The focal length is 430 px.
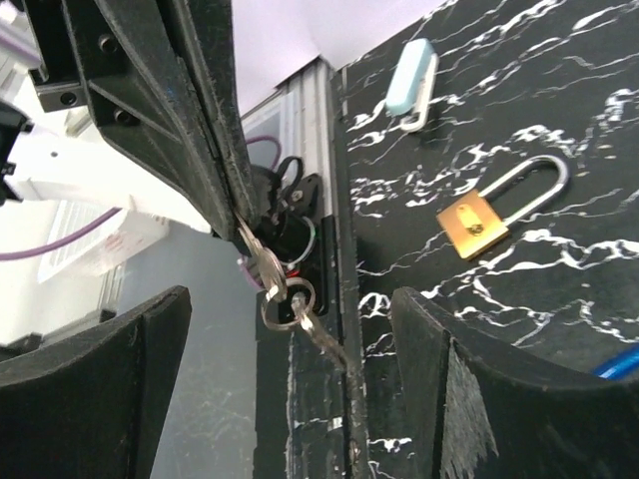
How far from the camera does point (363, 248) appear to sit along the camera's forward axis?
0.490m

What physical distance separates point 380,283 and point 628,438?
1.362ft

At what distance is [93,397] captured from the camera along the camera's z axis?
0.078m

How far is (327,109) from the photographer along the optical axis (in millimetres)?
637

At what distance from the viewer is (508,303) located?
1.207 ft

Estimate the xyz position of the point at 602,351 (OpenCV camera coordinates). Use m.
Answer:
(0.205, 0.081, 0.313)

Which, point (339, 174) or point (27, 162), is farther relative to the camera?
point (339, 174)

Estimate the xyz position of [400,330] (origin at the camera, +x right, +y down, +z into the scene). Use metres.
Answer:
(0.025, 0.028, 0.132)

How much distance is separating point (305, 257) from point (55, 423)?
45.8 cm

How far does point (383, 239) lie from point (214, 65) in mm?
357

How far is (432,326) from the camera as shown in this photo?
0.328 feet

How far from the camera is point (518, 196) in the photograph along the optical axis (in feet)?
1.308

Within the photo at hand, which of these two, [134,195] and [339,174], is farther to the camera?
[339,174]

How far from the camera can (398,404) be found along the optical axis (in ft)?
1.293

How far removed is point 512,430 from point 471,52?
522 millimetres

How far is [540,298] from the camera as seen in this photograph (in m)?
0.354

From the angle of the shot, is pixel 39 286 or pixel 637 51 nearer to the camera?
pixel 637 51

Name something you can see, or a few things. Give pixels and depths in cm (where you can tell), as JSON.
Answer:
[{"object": "keys", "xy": [278, 290]}, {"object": "padlock", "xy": [476, 222], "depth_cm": 39.7}]
